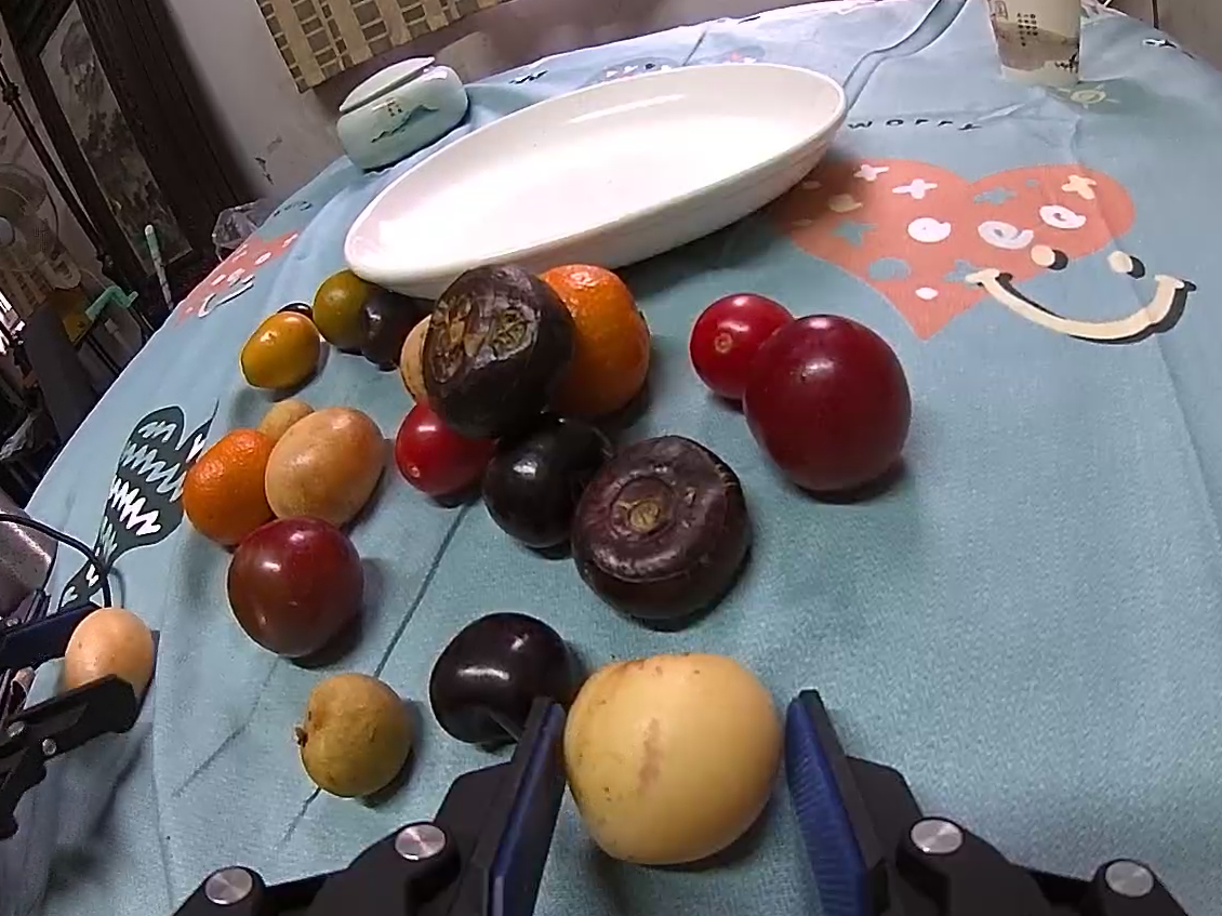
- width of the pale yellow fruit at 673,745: 1.4 inches
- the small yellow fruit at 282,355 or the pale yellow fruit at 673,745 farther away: The small yellow fruit
